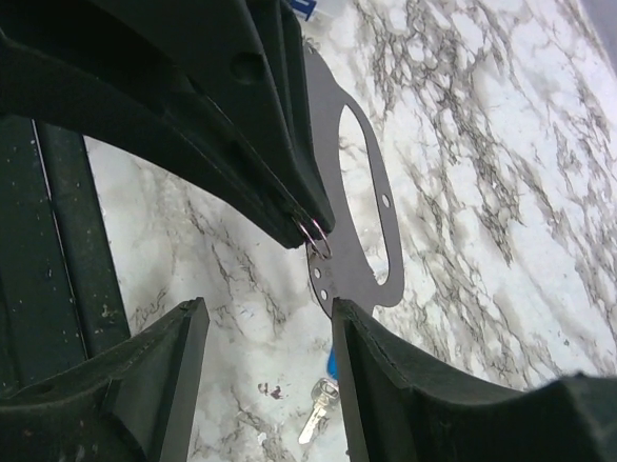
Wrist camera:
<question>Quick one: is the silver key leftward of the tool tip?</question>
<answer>Nope.</answer>
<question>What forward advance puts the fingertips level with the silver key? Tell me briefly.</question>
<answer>The gripper's remaining advance to be level with the silver key is 51 millimetres.</answer>
